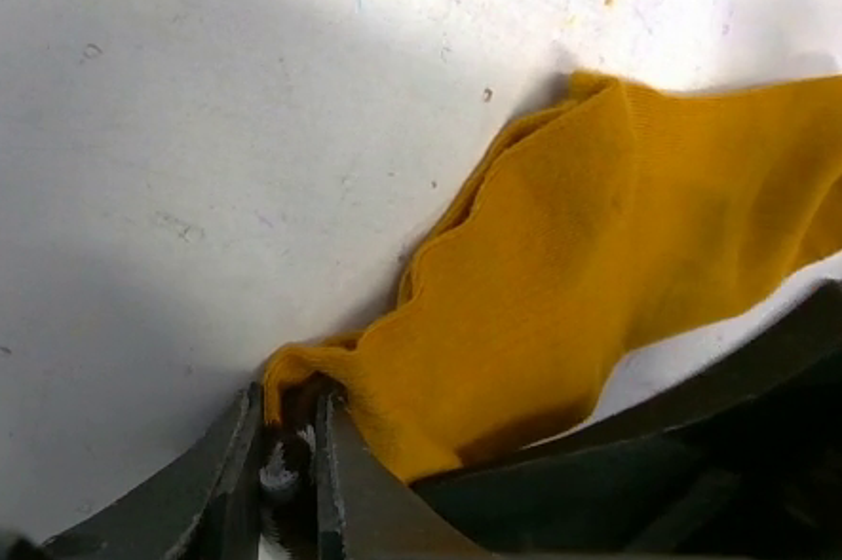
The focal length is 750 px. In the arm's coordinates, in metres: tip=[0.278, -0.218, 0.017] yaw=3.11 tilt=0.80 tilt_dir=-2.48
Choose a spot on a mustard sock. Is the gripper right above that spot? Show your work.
Mustard sock: pixel (626, 217)
Where the gripper would land: (282, 403)
Error right in the image: about 0.106 m
Error up in the image: about 0.024 m
Image right, in the arm's axes = (cos(yaw), sin(yaw)) = (cos(3.11), sin(3.11)) = (-1.000, 0.032)
Image up, in the arm's axes = (-sin(yaw), cos(yaw)) = (-0.032, -1.000)
Move = error right * image right + error up * image up = 0.106 * (-1.000, 0.032) + 0.024 * (-0.032, -1.000) = (-0.107, -0.021) m
Target = tip + move = (0.278, -0.218) + (-0.107, -0.021) = (0.171, -0.239) m
Length of the move = sqrt((-0.107)^2 + (-0.021)^2) = 0.109 m
Lined up (within 0.02 m)? 0.109 >= 0.02, so no
